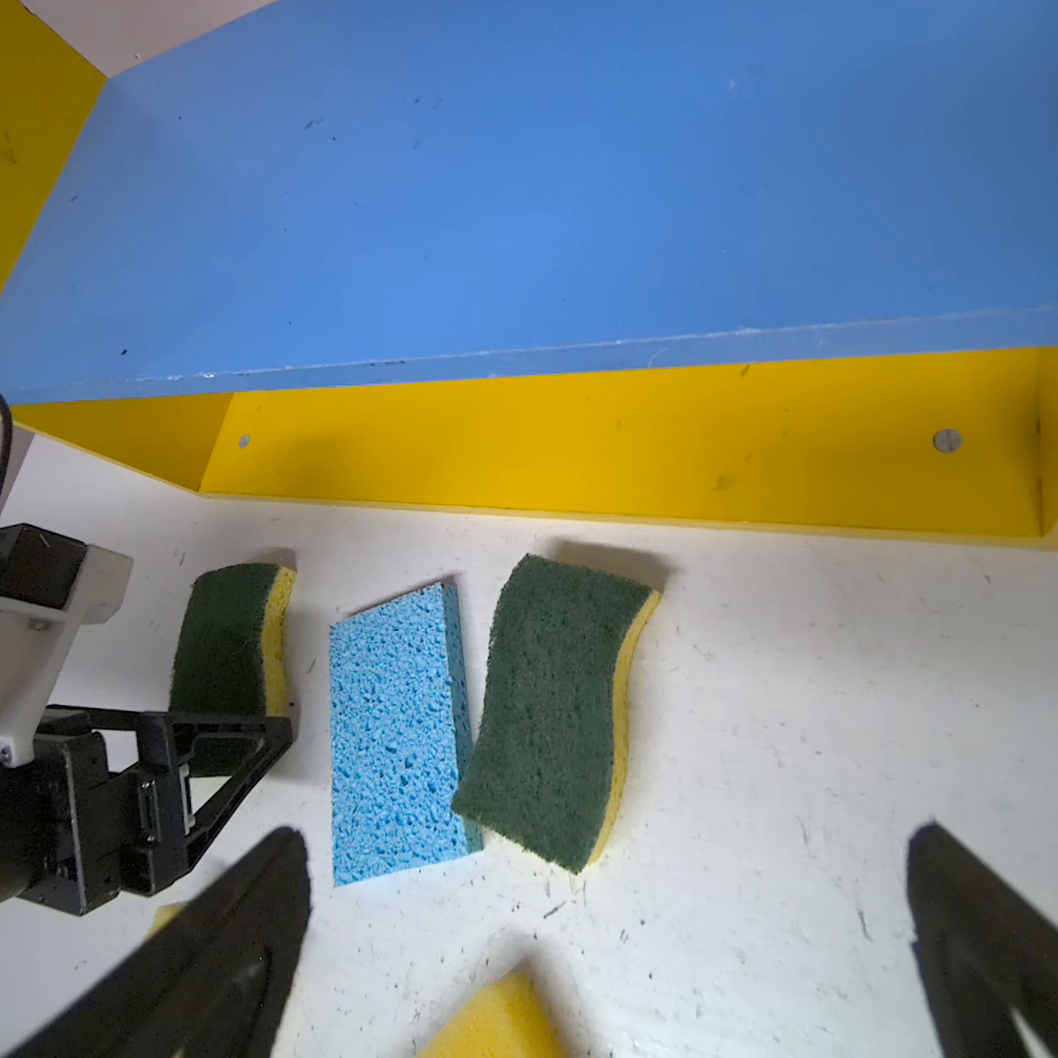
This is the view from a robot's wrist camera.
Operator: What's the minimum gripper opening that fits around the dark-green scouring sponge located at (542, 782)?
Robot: Somewhere near 7 centimetres.
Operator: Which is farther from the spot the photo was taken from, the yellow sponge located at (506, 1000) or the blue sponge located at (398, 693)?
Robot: That would be the blue sponge.
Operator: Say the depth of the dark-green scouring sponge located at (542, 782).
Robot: That's 25 centimetres.
